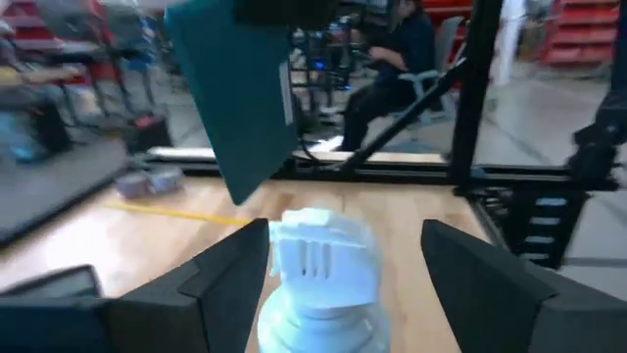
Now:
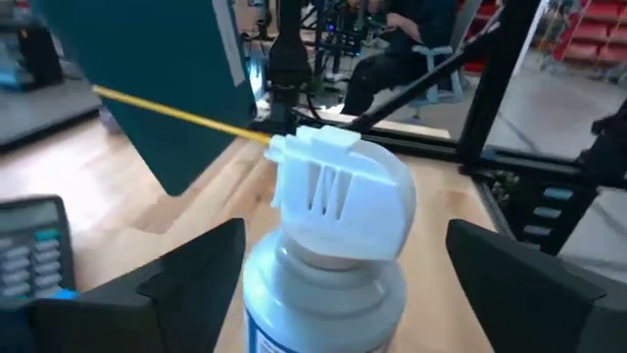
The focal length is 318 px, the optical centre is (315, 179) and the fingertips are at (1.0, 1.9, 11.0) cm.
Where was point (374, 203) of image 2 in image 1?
[350, 262]
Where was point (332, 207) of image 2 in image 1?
[321, 270]
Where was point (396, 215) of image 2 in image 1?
[367, 269]
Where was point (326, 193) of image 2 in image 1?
[315, 261]
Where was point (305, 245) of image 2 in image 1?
[304, 303]
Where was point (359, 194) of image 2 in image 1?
[339, 258]
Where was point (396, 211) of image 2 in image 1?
[367, 266]
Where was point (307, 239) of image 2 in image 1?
[305, 298]
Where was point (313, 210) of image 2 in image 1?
[306, 274]
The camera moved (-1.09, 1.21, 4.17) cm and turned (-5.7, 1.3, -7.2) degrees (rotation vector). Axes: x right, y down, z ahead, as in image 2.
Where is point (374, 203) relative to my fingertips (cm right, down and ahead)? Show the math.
In image 1: (350, 262)
Lens distortion: small
With the camera's turn undone = (350, 262) rotated by (5.7, -1.3, 7.2) degrees = (334, 232)
Parallax in x = 334 − 374 = -40 px
Pixels from centre = 334 − 315 = 19 px
Depth = (focal length × move right − pixels from centre × move ahead) / parallax = (318 × (-1.09) − 19 × 4.17) / (-40) = (-346.62 − 79.23) / (-40) = -425.85 / (-40) = 10.6 cm
Right of the camera = (x − centre x) × depth / focal length = (374 − 315) × 10.6 / 318 = 2.0 cm
Down from the camera = (y − centre y) × depth / focal length = (203 − 179) × 10.6 / 318 = 0.8 cm
From the fingertips = (right, down, depth) − fingertips = (2.0, 0.8, 10.6) − (1.0, 1.9, 11.0) = (1.0, -1.1, -0.4) cm
Would the fingertips close on that exact spot? maybe
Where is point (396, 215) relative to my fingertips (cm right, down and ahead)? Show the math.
In image 1: (367, 269)
Lens distortion: small
With the camera's turn undone = (367, 269) rotated by (5.7, -1.3, 7.2) degrees = (349, 241)
Parallax in x = 349 − 396 = -47 px
Pixels from centre = 349 − 315 = 34 px
Depth = (focal length × move right − pixels from centre × move ahead) / parallax = (318 × (-1.09) − 34 × 4.17) / (-47) = (-346.62 − 141.78) / (-47) = -488.4 / (-47) = 10.4 cm
Right of the camera = (x − centre x) × depth / focal length = (396 − 315) × 10.4 / 318 = 2.6 cm
Down from the camera = (y − centre y) × depth / focal length = (215 − 179) × 10.4 / 318 = 1.2 cm
From the fingertips = (right, down, depth) − fingertips = (2.6, 1.2, 10.4) − (1.0, 1.9, 11.0) = (1.6, -0.7, -0.6) cm
Would the fingertips close on that exact spot? yes
